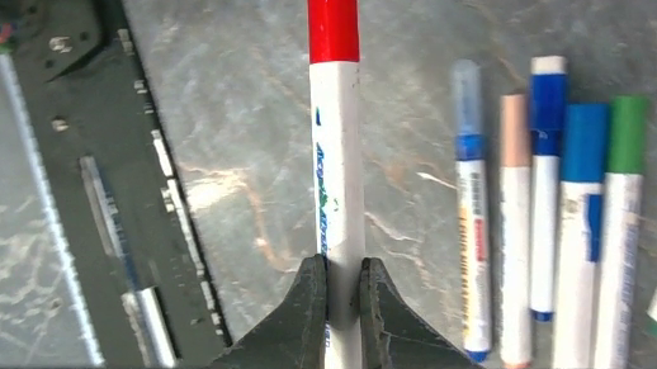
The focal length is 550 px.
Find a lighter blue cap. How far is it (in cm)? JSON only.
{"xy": [585, 116], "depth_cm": 21.4}
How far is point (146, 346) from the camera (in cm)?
36.2
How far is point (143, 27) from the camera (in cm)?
33.7
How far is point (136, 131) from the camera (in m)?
0.347
